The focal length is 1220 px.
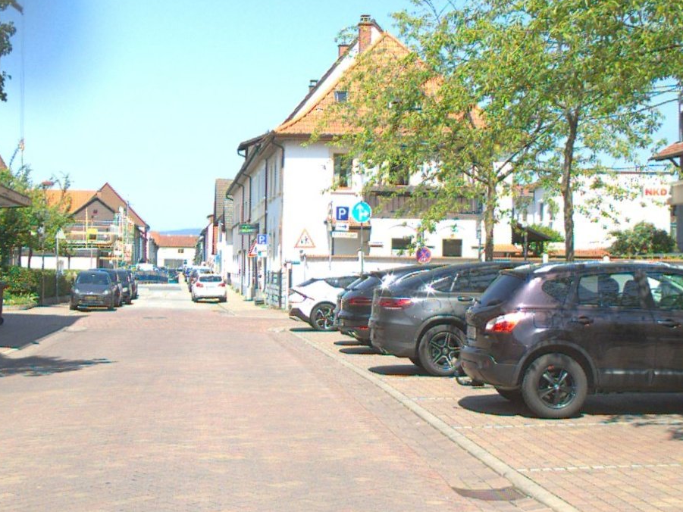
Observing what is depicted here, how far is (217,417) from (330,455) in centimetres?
229

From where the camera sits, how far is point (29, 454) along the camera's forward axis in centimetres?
1002

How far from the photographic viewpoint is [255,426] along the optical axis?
12071 millimetres

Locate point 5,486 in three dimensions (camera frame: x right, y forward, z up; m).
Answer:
(-2.35, 8.40, -1.54)

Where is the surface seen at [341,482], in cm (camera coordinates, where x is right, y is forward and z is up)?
(0, 919, -162)

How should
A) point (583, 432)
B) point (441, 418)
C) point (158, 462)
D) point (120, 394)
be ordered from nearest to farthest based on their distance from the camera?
point (158, 462)
point (583, 432)
point (441, 418)
point (120, 394)

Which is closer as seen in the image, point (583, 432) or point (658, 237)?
point (583, 432)

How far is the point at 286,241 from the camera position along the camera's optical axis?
4896cm

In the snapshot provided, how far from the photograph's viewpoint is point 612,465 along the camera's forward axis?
403 inches

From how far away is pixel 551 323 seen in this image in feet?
43.6

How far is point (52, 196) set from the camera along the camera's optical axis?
52.4 m

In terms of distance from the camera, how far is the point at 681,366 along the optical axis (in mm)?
13375

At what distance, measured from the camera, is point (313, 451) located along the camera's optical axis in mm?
10670

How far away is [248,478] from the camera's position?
29.7 feet

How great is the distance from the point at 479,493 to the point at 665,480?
1.41 m

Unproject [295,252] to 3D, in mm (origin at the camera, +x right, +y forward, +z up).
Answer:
(-1858, 48959, 127)

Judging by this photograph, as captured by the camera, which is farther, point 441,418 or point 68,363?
point 68,363

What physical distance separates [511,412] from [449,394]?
1939 millimetres

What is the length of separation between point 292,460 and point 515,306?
431cm

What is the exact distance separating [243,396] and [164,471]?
5537mm

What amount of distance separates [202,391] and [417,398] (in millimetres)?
2690

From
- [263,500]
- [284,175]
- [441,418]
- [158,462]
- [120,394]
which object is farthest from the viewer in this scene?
[284,175]
